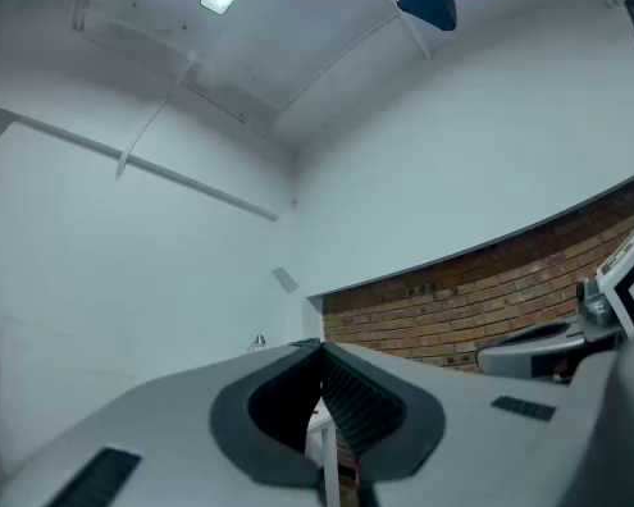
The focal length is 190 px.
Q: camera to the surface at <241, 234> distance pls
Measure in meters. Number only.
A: 1.386
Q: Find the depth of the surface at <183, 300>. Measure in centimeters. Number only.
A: 95.5
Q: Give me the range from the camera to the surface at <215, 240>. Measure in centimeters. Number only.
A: 122.0
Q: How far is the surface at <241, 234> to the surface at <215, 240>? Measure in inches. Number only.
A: 8.3
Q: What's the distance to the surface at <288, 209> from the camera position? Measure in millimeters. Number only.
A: 1696
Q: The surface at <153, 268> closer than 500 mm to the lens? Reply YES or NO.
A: NO
